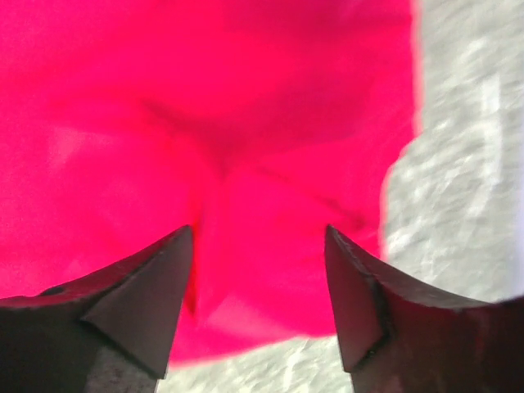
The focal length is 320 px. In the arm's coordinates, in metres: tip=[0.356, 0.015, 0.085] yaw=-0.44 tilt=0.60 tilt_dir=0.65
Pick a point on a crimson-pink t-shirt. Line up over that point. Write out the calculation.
Crimson-pink t-shirt: at (205, 123)
Going straight down, the gripper lands at: (229, 187)
Offset right in the picture ~ -0.012 m
Offset up in the picture ~ 0.042 m
Picture right, in the arm's axes = (cos(yaw), sin(yaw)) = (cos(-0.44), sin(-0.44)) = (0.905, -0.426)
Picture up, in the arm's axes = (-sin(yaw), cos(yaw)) = (0.426, 0.905)
Move = offset right * picture right + offset up * picture up = -0.012 * (0.905, -0.426) + 0.042 * (0.426, 0.905) = (0.007, 0.043) m
Target = tip + move = (0.356, 0.015) + (0.007, 0.043) = (0.363, 0.058) m
Distance to move = sqrt(0.007**2 + 0.043**2) = 0.044 m
Already lined up (within 0.02 m)? 0.044 >= 0.02, so no
